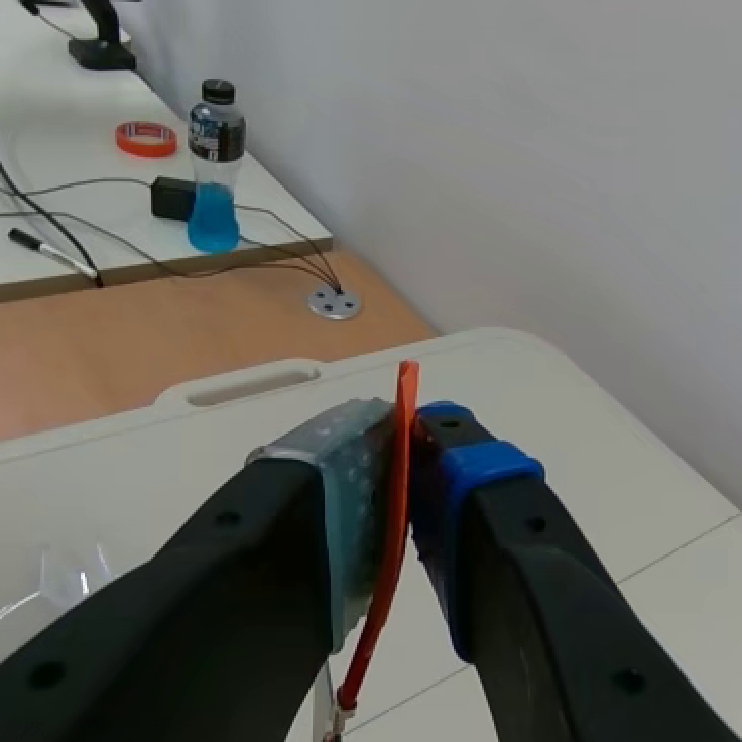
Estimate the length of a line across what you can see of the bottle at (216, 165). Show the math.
Physical size ≈ 22.1 cm
Edge pixels: (215, 251), (218, 79)
Size in pixels = √((218 − 215)² + (251 − 79)²) = 172 px
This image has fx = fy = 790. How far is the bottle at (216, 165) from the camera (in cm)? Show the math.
Distance = focal length × physical size ÷ size in pixels = 790 × 22.1 ÷ 172 = 101.5 cm
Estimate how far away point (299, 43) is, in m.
1.11
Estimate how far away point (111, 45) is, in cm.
143.0
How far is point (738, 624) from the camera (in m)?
0.53
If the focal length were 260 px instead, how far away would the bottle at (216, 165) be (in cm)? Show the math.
Distance = focal length × physical size ÷ size in pixels = 260 × 22.1 ÷ 172 = 33.4 cm
